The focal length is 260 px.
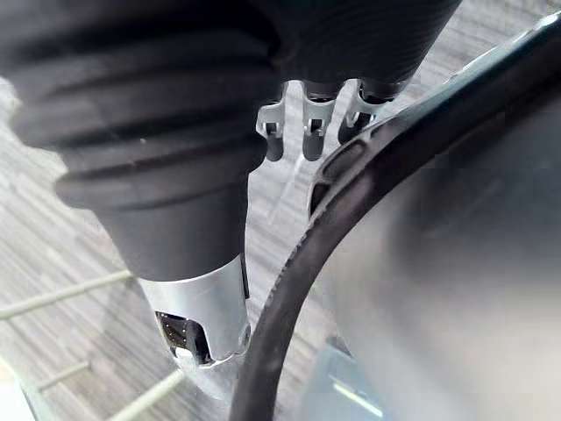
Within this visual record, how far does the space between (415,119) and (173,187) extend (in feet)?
0.14

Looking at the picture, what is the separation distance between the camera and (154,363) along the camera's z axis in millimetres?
829

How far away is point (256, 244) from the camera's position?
2.305 feet

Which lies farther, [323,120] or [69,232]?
[69,232]

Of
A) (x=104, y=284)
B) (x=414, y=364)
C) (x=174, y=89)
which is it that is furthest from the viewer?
(x=104, y=284)

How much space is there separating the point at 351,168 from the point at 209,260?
42 millimetres

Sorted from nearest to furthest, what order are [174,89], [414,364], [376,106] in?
1. [174,89]
2. [414,364]
3. [376,106]

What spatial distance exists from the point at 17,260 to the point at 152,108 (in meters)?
1.40

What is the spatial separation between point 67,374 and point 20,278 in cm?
42.4

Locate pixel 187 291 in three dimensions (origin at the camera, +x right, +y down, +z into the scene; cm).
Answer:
(-2.3, 1.9, 7.0)

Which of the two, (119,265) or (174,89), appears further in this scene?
(119,265)

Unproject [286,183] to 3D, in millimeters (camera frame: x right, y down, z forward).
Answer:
(34, -92, 668)

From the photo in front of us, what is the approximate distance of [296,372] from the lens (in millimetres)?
679

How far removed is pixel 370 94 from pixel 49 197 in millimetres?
1190

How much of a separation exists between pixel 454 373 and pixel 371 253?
0.139ft

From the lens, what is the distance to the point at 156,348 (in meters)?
0.82

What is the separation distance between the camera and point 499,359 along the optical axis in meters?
0.07

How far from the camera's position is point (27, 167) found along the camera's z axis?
3.257 feet

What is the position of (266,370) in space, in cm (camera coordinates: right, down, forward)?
(-0.2, 3.8, 6.8)

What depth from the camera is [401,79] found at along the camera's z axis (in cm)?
9.3

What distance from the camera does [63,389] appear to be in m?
0.97

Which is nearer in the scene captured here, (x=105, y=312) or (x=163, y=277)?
(x=163, y=277)

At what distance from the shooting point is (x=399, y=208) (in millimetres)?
60
